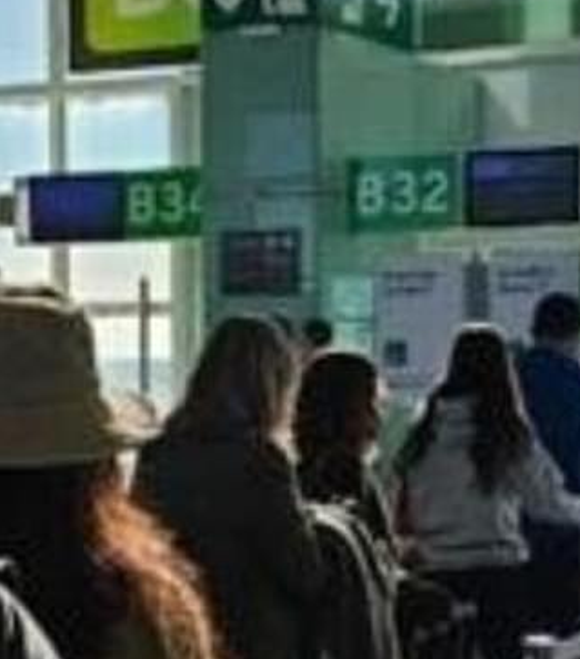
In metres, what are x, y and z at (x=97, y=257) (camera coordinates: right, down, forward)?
(-1.40, -0.52, 17.36)

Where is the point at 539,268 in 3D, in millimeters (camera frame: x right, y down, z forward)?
(1099, -268, 10602)

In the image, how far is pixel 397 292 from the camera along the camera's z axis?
11.0 meters

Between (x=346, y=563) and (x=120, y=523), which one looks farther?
(x=346, y=563)

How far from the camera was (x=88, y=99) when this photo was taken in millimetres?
17334

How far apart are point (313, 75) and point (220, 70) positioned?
0.54 meters

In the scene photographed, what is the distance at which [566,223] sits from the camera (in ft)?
42.1

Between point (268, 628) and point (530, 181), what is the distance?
887 cm

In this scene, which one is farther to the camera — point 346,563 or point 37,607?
point 346,563

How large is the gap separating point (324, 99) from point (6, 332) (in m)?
10.2

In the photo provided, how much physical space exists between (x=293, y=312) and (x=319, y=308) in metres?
0.16

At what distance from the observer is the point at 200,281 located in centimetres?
1523

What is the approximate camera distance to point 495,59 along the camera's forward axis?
1564 centimetres

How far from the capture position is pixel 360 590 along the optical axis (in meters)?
4.30

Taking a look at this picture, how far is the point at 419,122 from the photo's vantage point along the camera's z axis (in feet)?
46.3

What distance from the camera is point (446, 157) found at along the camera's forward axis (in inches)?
499

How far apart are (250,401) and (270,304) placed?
8058mm

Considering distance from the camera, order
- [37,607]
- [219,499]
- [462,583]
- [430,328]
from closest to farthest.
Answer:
[37,607], [219,499], [462,583], [430,328]

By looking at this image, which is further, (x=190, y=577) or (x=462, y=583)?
(x=462, y=583)

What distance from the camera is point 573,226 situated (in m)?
13.8

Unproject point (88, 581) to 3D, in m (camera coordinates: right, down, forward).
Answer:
(-0.17, 0.22, 2.06)

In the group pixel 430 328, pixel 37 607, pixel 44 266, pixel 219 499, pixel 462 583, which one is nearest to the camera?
pixel 37 607

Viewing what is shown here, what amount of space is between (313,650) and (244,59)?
334 inches
